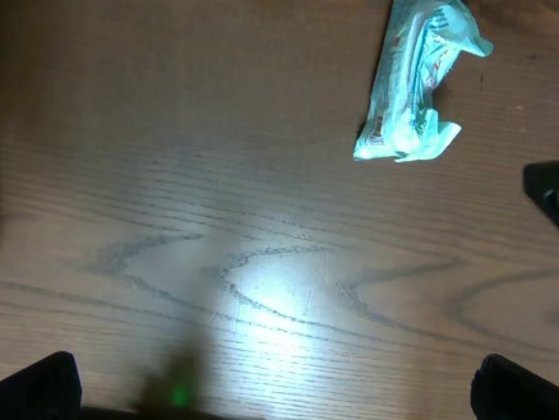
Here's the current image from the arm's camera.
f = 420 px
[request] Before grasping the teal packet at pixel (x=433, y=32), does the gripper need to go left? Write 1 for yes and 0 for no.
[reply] 0
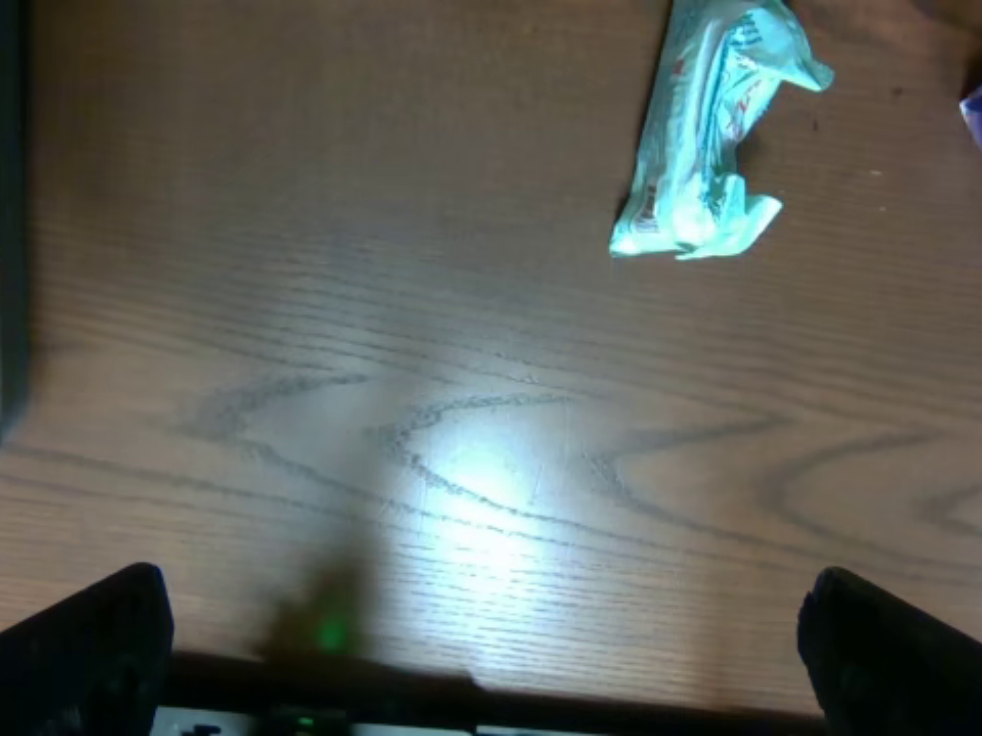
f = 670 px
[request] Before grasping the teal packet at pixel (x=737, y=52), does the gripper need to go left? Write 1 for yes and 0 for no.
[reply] 0
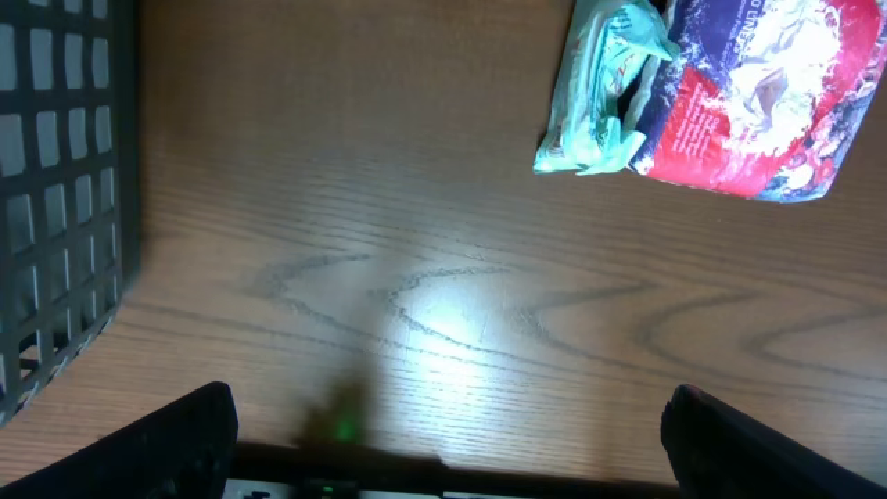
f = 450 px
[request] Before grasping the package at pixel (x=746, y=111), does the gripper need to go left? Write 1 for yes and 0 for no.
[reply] 0
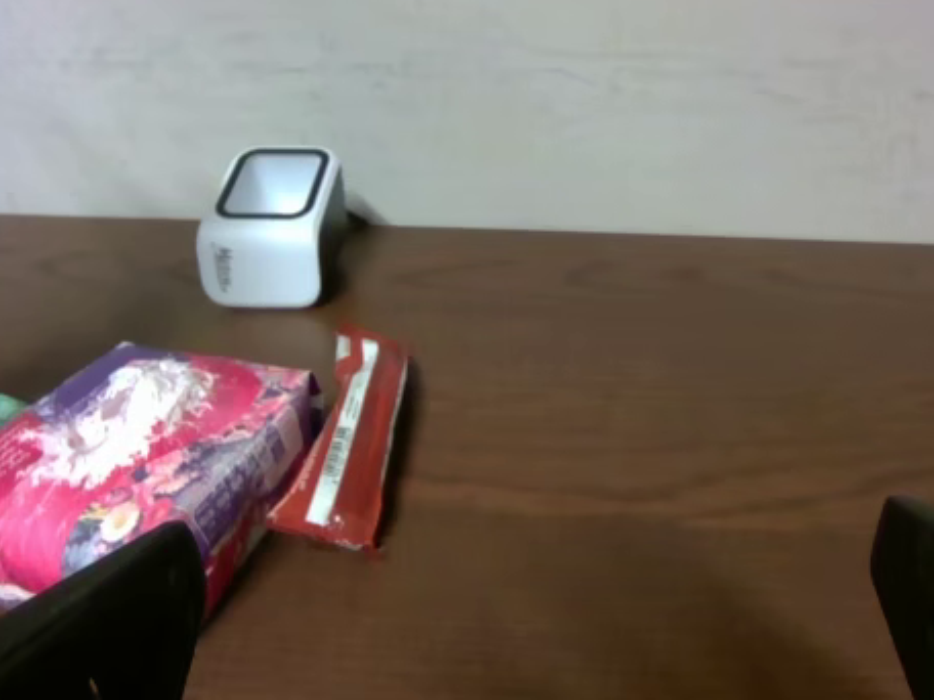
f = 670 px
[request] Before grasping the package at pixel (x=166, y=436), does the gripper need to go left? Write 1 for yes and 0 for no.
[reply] 1
